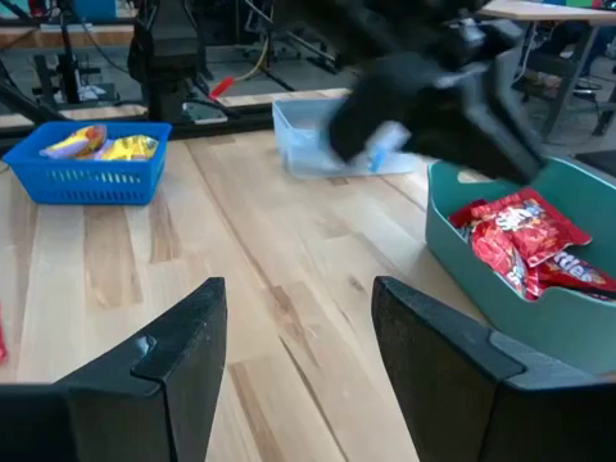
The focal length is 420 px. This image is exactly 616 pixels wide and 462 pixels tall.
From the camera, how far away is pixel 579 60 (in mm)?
2834

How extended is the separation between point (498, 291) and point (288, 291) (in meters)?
0.156

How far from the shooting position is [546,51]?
3013 mm

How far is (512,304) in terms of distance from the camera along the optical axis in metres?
0.295

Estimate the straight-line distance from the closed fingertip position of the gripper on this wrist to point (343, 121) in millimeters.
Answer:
136

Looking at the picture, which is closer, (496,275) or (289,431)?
(289,431)

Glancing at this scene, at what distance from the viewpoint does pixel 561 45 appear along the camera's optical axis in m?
2.941

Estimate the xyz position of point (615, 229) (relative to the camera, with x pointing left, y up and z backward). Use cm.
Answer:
(-25.5, 0.2, -36.9)

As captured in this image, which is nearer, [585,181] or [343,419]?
[343,419]

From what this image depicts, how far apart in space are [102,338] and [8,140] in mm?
391

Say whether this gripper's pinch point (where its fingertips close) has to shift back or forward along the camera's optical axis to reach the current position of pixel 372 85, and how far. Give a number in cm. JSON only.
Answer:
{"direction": "forward", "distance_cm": 9.4}

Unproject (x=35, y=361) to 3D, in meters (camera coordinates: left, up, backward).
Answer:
(0.183, -0.088, -0.265)

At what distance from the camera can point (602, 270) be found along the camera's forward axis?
376 millimetres

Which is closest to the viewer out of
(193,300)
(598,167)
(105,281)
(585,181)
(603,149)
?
(193,300)

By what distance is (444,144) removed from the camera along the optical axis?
0.257m

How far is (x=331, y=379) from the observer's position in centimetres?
27.9

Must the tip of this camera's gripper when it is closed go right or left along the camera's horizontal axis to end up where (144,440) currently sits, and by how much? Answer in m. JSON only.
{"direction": "left", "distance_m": 0.020}

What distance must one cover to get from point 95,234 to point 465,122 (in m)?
0.336

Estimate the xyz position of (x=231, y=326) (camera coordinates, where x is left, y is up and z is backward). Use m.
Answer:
(0.057, -0.071, -0.309)

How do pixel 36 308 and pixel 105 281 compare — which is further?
pixel 105 281

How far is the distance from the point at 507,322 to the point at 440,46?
19.3 cm

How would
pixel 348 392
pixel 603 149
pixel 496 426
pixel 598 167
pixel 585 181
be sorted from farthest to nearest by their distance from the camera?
pixel 603 149 > pixel 598 167 > pixel 585 181 > pixel 348 392 > pixel 496 426

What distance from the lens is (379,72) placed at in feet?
0.660

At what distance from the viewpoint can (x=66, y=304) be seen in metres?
0.310

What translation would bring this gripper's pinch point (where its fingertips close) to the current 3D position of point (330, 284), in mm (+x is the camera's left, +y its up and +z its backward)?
(-17, -27, -250)

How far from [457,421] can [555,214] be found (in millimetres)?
388

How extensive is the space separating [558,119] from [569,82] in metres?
0.291
